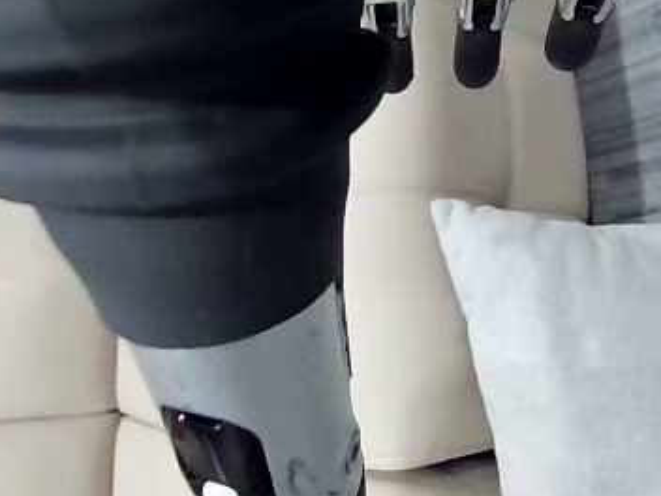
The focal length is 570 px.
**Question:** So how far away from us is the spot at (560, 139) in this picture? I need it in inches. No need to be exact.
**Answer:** 25 in.

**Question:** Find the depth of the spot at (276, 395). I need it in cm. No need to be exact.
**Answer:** 7 cm.

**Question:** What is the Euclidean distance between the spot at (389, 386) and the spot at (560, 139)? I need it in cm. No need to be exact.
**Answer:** 38 cm.

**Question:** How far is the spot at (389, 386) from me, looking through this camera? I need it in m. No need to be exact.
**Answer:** 0.45 m.

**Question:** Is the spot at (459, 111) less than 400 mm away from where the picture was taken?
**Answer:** No.

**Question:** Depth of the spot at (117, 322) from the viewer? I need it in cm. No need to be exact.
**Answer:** 7 cm.

